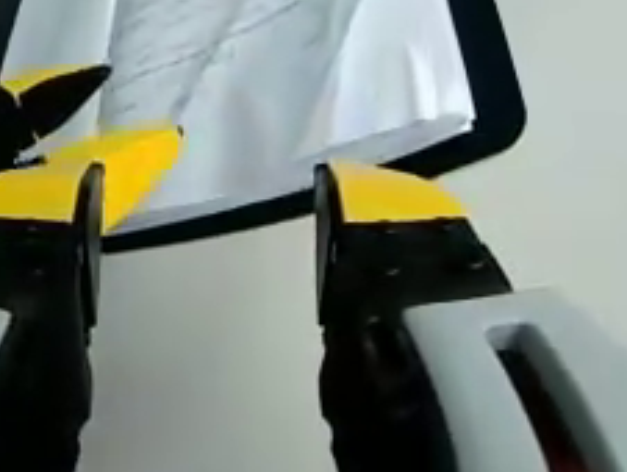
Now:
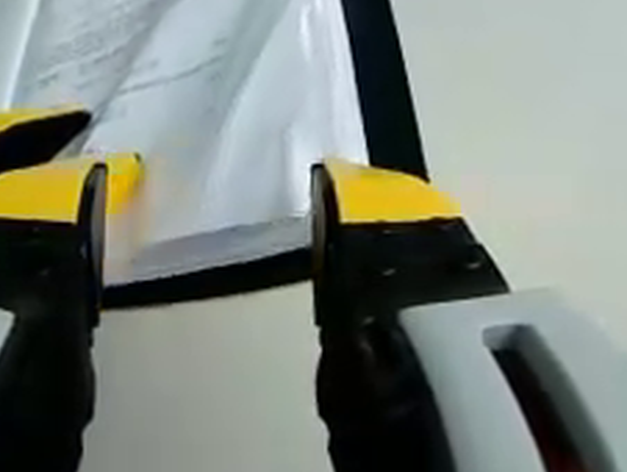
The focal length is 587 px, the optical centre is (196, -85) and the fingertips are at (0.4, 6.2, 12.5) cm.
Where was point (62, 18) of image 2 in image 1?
out of view
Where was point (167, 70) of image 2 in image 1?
[271, 8]
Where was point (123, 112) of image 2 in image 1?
[232, 52]
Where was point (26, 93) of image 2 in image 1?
[119, 38]
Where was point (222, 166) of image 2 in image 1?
[341, 87]
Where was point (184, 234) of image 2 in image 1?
[309, 150]
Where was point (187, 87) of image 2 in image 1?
[289, 21]
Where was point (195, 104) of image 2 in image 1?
[299, 35]
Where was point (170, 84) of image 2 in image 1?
[273, 20]
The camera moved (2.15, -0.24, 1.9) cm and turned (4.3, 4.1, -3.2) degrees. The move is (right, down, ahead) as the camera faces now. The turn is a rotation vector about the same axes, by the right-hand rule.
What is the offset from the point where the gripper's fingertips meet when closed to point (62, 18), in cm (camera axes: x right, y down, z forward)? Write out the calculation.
Same point in image 1: out of view, so can't triangulate
Estimated depth ~ 30.3 cm
Right of the camera ~ -7.1 cm
Down from the camera ~ 5.4 cm
Offset = (right, down, depth) - fingertips = (-7.1, 5.4, 30.3) - (0.4, 6.2, 12.5) = (-7.5, -0.8, 17.8) cm
If I closed now, would that point be between the fingertips? no
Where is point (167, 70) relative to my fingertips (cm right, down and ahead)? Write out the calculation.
Same point in image 1: (271, 8)
Lens distortion: small
Corrected for the turn = (271, 8) rotated by (-4.3, -4.1, 3.2) degrees = (223, 56)
Shift in x = 223 - 167 = 56 px
Pixels from centre = 223 - 196 = 27 px
Depth = (focal length * move right - pixels from centre * move ahead) / shift = (587 * 2.15 - 27 * 1.9) / 56 = (1262.05 - 51.3) / 56 = 1210.75 / 56 = 21.6 cm
Right of the camera ~ -1.1 cm
Down from the camera ~ 5.9 cm
Offset = (right, down, depth) - fingertips = (-1.1, 5.9, 21.6) - (0.4, 6.2, 12.5) = (-1.5, -0.3, 9.1) cm
If I closed now, would that point be between the fingertips? no
